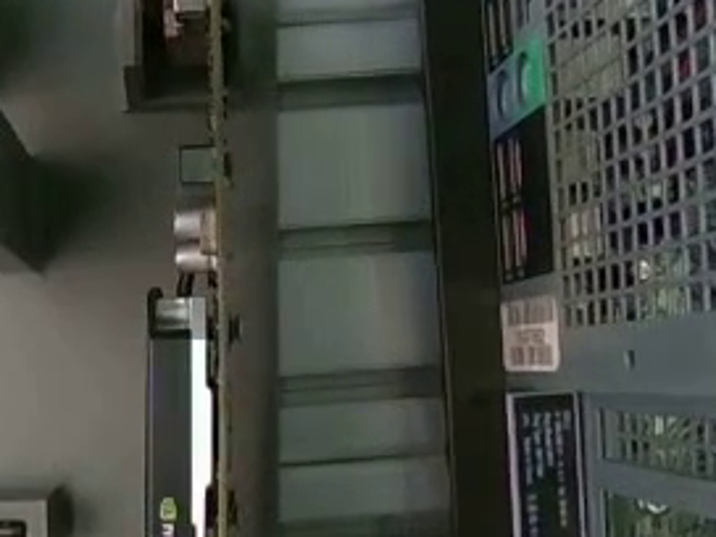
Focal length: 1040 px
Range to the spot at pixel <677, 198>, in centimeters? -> about 18.5 cm
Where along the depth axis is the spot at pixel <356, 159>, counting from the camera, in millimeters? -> about 291 mm
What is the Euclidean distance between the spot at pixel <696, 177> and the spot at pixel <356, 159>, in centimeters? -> about 12.6 cm
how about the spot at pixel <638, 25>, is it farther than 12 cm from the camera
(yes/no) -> yes
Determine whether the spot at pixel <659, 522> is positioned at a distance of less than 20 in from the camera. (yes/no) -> yes
